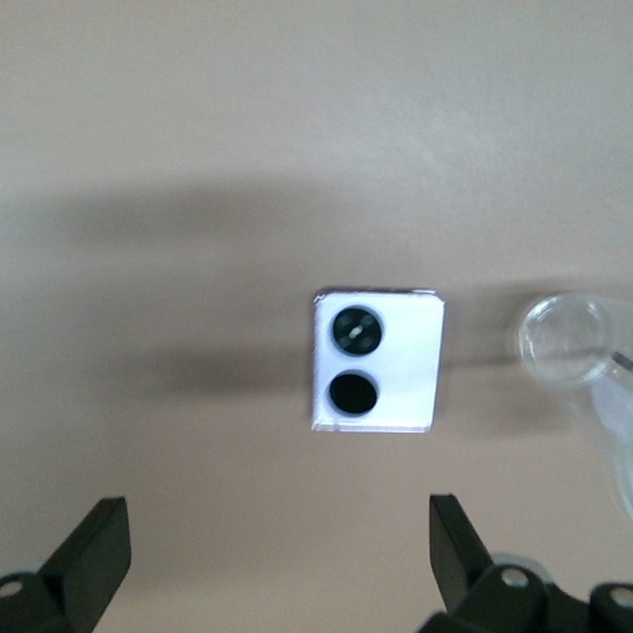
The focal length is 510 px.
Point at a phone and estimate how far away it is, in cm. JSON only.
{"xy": [376, 360], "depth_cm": 31.7}
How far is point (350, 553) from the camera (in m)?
0.361
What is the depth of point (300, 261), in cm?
30.9
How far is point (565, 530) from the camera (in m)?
0.360
